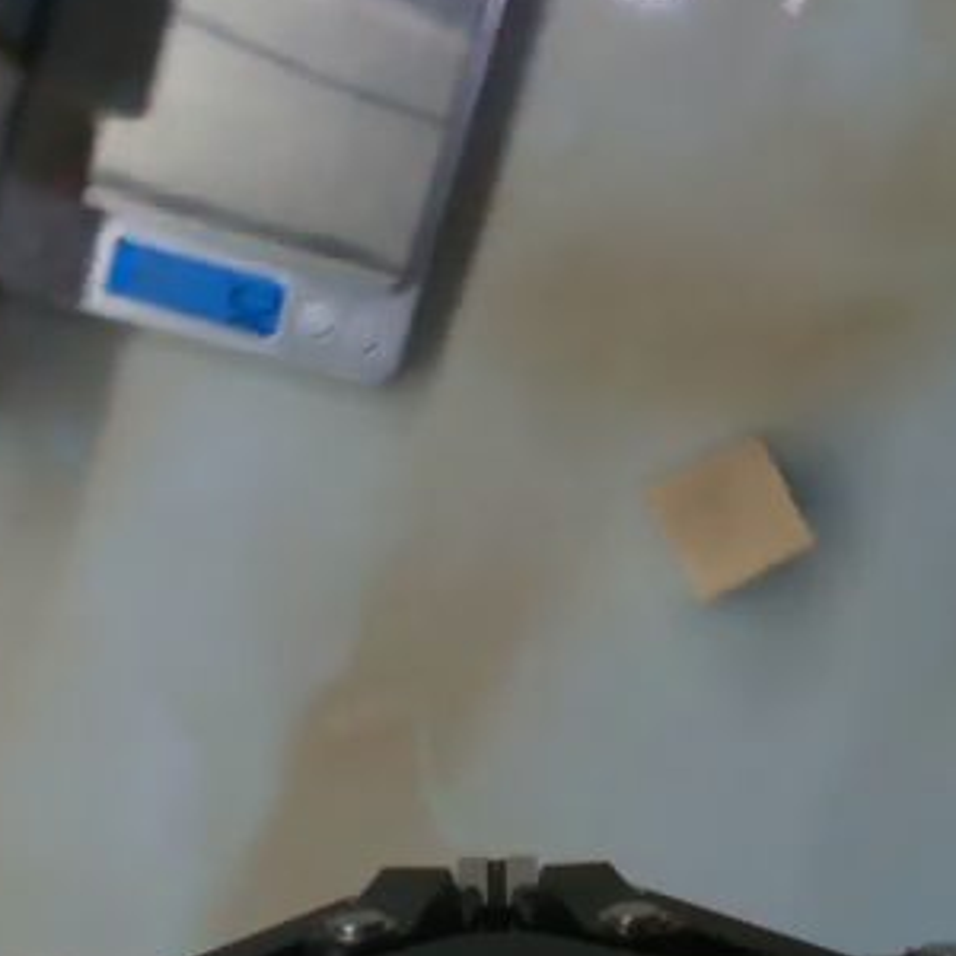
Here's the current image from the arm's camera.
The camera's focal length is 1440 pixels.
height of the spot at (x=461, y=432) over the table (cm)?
About 0.0 centimetres
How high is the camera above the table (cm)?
About 36.4 centimetres
